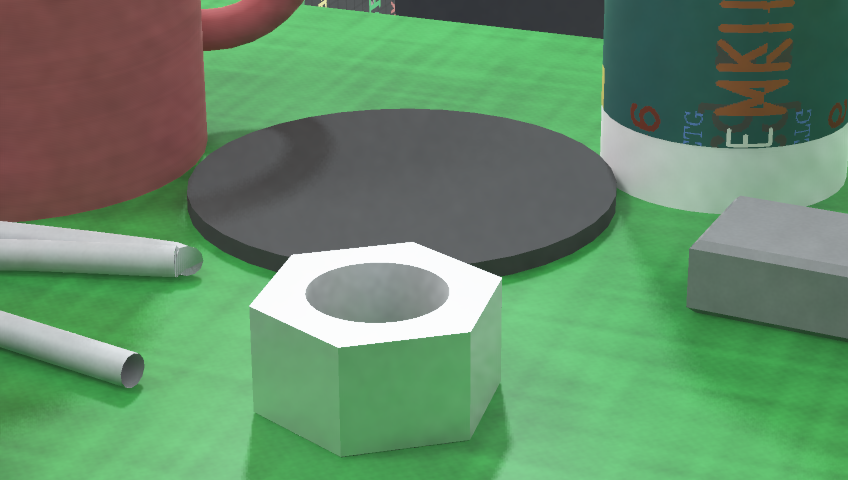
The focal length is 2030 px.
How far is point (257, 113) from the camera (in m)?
0.490
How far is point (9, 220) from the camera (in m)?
0.428
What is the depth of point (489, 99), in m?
0.499
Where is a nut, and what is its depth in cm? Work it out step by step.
Pixel: (376, 364)
Edge pixels: (251, 354), (500, 344)
Apparent span = √((500 − 251)² + (354 − 344)²) = 249 px
Actual span ≈ 4.3 cm
Depth = focal length × actual span / apparent span = 2030 × 4.3 / 249 = 35.1 cm
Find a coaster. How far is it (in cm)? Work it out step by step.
Pixel: (404, 189)
Edge pixels: (188, 186), (615, 196)
Apparent span = √((615 − 188)² + (196 − 186)²) = 427 px
Actual span ≈ 9.1 cm
Depth = focal length × actual span / apparent span = 2030 × 9.1 / 427 = 43.3 cm
